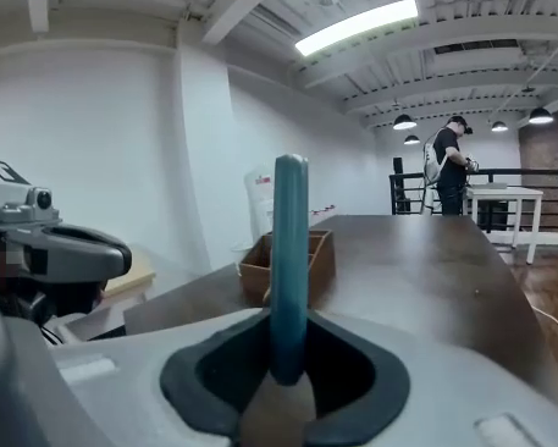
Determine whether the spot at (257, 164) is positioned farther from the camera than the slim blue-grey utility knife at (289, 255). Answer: Yes.
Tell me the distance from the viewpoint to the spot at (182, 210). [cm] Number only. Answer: 163.3
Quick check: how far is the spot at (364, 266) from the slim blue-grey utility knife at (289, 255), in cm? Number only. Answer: 47.0
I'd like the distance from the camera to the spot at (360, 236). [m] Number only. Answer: 0.708
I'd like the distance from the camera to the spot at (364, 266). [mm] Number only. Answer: 468
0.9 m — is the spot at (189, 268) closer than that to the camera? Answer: No.
